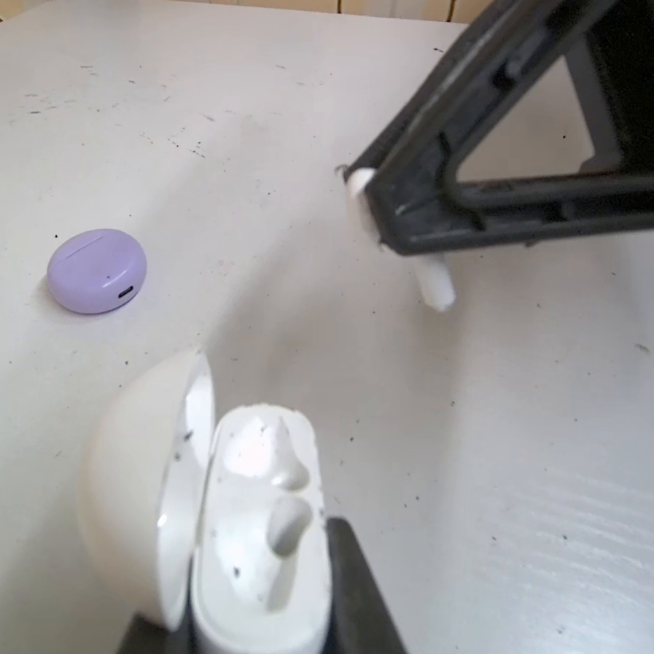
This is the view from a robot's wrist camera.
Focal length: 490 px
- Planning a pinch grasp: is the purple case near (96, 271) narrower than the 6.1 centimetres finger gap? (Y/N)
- Y
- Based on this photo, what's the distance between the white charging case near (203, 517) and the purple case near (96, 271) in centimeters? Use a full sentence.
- The estimated distance from the purple case near (96, 271) to the white charging case near (203, 517) is 18.8 centimetres.
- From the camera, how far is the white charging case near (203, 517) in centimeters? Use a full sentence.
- The camera's distance to the white charging case near (203, 517) comes out to 7.3 centimetres.
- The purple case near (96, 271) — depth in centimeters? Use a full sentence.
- The camera sees the purple case near (96, 271) at a depth of 24.3 centimetres.
